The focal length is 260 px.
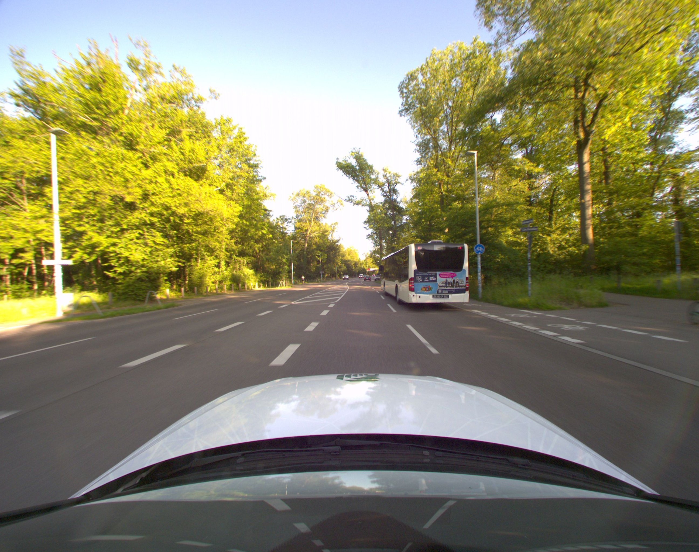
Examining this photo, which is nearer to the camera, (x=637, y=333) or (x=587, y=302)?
(x=637, y=333)

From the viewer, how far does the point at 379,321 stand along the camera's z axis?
351 inches

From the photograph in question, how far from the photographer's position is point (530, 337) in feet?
20.9

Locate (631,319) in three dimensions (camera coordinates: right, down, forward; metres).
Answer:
(9.05, 1.45, 8.54)

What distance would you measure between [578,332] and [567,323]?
4.62 feet

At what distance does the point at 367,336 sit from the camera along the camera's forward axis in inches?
268

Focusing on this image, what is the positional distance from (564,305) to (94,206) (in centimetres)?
2460

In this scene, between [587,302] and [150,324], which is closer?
[150,324]

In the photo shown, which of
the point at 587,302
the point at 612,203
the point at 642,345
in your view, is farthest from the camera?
the point at 612,203

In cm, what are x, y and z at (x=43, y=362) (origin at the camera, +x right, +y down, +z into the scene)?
(-597, 168, 502)

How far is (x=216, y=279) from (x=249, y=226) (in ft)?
22.5

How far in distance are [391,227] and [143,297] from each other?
4060 centimetres

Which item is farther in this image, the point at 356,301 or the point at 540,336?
the point at 356,301

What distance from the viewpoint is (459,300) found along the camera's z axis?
10138mm

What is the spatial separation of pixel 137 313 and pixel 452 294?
557 inches

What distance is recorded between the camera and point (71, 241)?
15.6 metres

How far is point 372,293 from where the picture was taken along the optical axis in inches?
953

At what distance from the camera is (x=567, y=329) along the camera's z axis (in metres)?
7.12

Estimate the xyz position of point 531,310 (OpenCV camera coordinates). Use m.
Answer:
(7.65, 1.52, 11.32)

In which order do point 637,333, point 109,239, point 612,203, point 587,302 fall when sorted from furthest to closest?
1. point 612,203
2. point 109,239
3. point 587,302
4. point 637,333

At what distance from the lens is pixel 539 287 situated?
41.8ft

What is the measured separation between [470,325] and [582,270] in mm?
17690

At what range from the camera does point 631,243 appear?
16851mm
